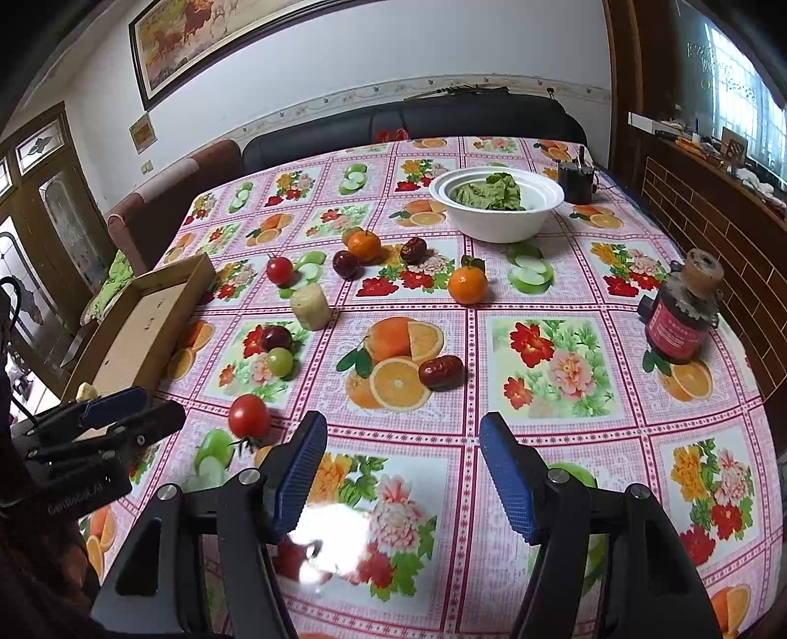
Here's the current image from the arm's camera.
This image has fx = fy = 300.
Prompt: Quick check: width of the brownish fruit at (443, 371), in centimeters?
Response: 2.1

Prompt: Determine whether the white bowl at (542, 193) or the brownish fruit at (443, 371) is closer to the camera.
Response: brownish fruit

